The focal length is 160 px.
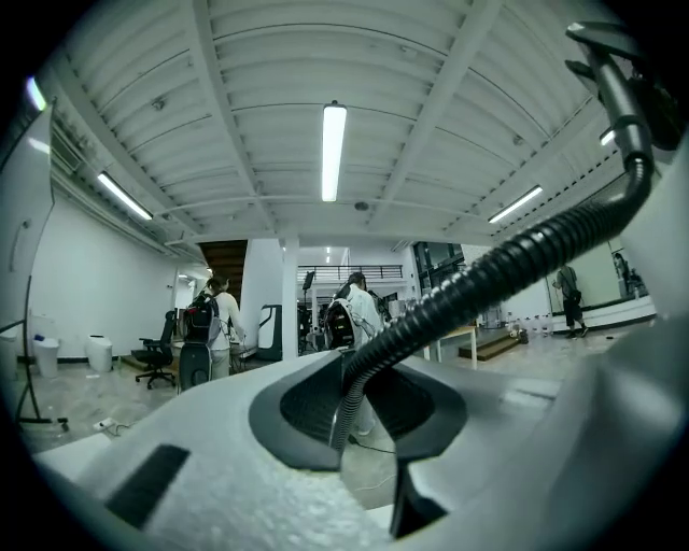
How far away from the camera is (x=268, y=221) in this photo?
253.4 cm

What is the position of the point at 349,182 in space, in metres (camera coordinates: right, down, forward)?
(0.008, -1.274, 2.102)

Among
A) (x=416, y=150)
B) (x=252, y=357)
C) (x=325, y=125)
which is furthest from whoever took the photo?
(x=252, y=357)

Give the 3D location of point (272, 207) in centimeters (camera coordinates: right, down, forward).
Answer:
(-125.9, -109.9, 244.9)

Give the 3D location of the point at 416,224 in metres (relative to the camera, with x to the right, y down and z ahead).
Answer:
(1.454, -1.057, 3.288)

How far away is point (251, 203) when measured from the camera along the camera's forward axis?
228.8 cm

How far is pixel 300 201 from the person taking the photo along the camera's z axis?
240.7 centimetres

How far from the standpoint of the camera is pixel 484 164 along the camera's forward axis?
1.614m

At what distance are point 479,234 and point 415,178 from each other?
3.125 meters

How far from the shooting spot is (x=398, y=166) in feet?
5.781

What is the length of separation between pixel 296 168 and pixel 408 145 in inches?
53.54

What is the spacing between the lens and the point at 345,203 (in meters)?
2.555

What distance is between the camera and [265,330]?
2.681m

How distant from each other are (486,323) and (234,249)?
23.237 ft

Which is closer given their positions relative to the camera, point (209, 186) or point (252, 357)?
point (209, 186)

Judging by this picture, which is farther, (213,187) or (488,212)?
(488,212)

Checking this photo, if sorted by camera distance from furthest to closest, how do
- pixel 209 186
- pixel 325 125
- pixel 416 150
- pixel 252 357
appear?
pixel 252 357 → pixel 209 186 → pixel 416 150 → pixel 325 125

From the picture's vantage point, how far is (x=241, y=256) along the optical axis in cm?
346.9

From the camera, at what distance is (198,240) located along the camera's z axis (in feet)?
8.751

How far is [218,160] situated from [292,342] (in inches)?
106.87

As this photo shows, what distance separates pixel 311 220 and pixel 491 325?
550.6 centimetres

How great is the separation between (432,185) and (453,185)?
1.233 ft
